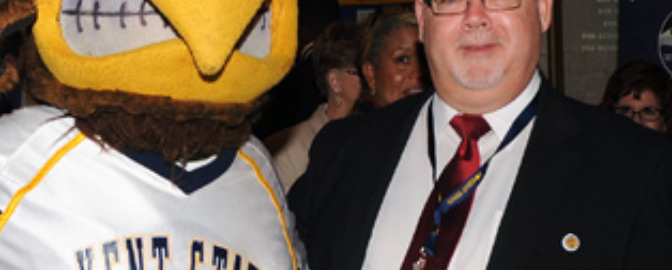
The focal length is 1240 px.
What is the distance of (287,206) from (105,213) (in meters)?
0.58

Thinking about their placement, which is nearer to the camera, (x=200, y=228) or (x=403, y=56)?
(x=200, y=228)

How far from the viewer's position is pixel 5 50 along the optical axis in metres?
2.39

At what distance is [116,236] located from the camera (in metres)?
2.22

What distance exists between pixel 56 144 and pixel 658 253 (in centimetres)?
114

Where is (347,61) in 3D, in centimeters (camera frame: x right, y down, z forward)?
(5, -31, 523)

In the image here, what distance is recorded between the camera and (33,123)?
2.32 meters

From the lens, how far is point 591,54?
30.0 feet

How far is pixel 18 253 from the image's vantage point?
86.6 inches

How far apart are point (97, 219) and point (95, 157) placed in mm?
122

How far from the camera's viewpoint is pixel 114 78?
7.43 ft

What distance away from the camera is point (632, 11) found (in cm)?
555

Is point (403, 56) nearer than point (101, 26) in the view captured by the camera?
No

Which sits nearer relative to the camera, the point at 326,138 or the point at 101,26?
the point at 101,26

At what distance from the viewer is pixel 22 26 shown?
2.32 meters

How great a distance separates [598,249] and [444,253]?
293 mm

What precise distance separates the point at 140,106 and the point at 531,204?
768 millimetres

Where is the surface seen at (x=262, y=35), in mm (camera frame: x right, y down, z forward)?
(-144, -194, 2425)

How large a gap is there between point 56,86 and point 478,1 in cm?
86

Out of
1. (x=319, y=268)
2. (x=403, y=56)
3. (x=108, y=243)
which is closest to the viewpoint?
(x=108, y=243)

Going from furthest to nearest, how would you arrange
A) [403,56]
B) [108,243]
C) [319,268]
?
[403,56]
[319,268]
[108,243]

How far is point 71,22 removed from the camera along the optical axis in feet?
7.49

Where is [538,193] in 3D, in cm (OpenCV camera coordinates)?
(39, 11, 240)
